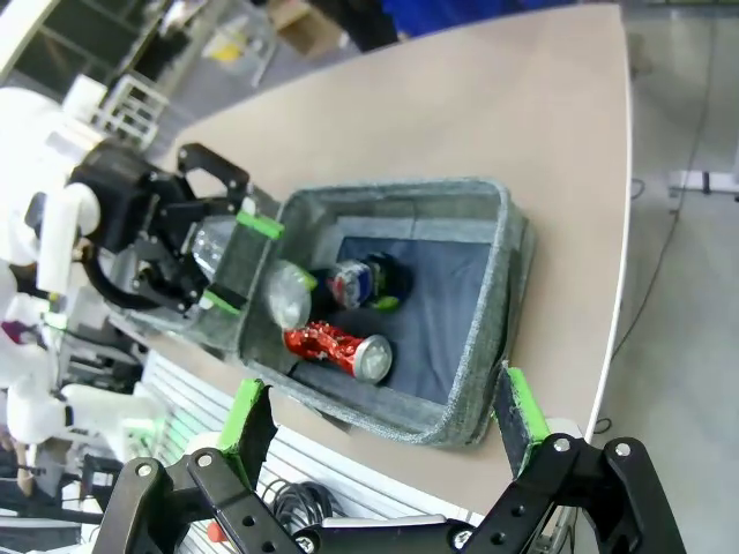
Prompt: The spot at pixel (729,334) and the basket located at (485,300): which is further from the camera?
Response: That would be the spot at pixel (729,334).

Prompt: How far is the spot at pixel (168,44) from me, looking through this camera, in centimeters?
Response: Its depth is about 474.9 centimeters.

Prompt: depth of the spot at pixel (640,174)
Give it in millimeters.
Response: 1083 millimeters or so.

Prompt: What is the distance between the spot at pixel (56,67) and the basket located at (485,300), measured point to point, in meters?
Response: That's roughly 6.302 meters.

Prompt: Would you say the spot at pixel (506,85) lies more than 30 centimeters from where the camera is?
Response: yes

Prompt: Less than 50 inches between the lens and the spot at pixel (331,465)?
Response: yes

